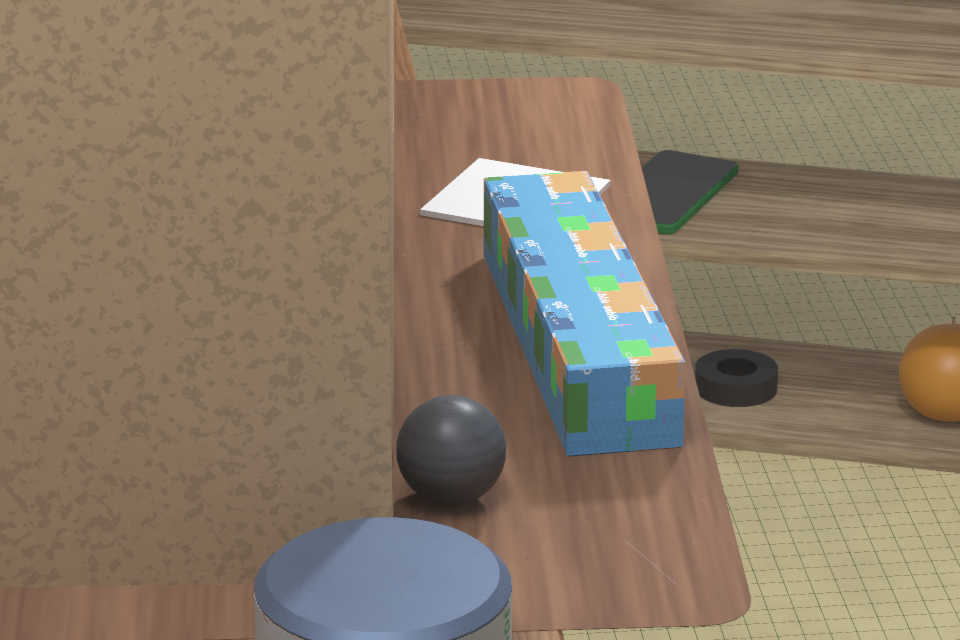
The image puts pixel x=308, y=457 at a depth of 117.9 cm.
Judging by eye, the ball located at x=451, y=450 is 122.8 cm from the camera.
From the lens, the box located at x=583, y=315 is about 131.2 cm away.
